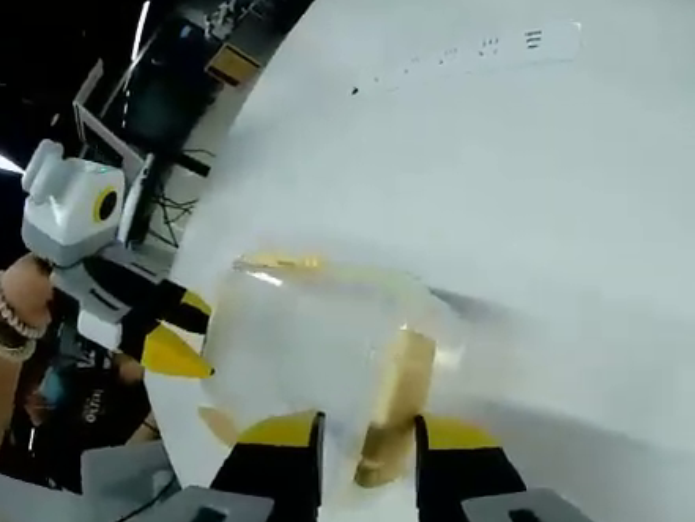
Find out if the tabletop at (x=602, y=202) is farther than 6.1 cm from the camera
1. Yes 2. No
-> 1. Yes
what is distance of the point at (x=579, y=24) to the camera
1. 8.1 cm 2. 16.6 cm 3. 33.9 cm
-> 2. 16.6 cm
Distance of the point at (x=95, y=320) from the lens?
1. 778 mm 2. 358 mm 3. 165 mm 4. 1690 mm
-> 3. 165 mm
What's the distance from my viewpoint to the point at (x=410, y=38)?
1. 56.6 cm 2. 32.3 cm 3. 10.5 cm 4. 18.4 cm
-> 2. 32.3 cm
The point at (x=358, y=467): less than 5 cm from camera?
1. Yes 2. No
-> 2. No
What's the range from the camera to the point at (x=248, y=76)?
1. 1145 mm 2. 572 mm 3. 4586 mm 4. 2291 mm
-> 3. 4586 mm
